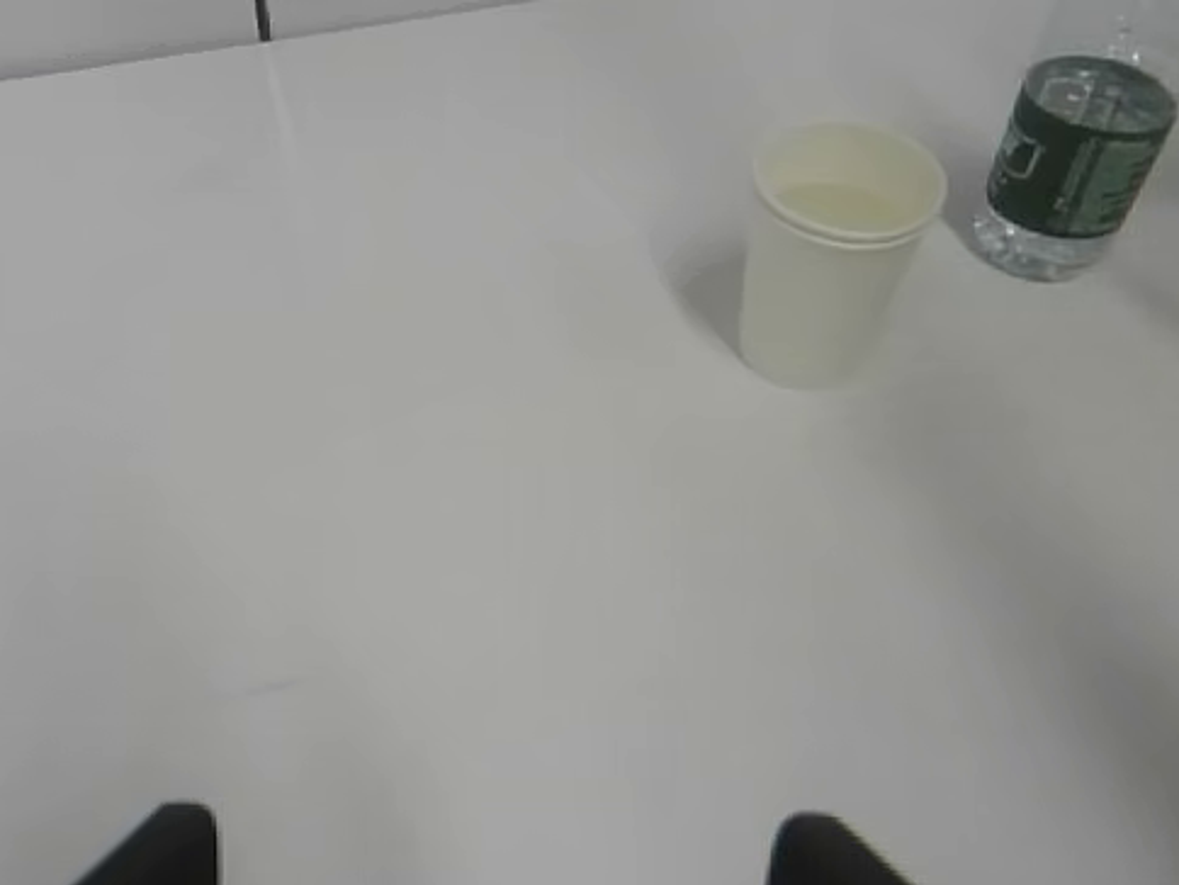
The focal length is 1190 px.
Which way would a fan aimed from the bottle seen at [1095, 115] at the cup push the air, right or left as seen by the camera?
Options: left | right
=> left
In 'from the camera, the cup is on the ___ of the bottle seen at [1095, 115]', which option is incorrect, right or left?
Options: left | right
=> right
